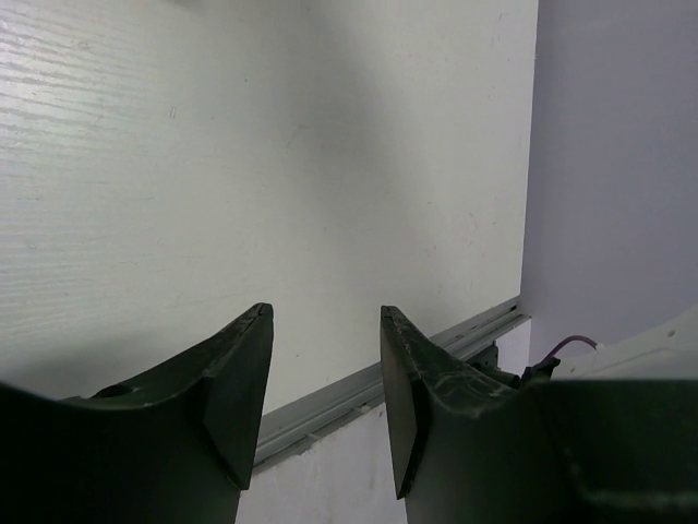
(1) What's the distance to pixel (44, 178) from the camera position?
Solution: about 7.6 in
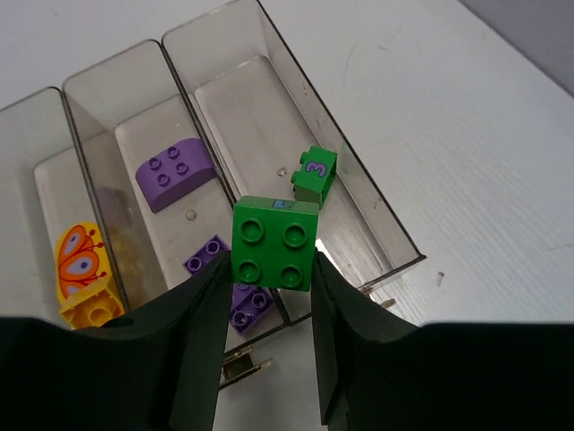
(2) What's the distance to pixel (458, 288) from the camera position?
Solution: about 9.4 in
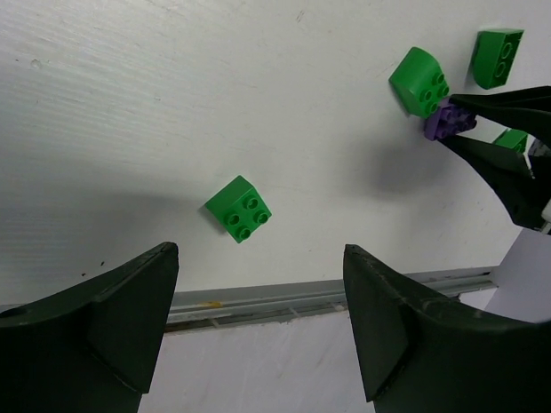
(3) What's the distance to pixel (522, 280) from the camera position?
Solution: about 27.8 in
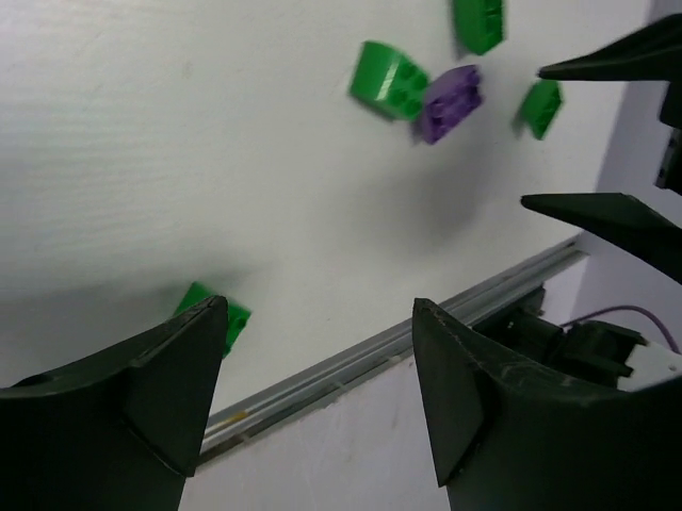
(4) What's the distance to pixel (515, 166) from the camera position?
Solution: about 17.3 in
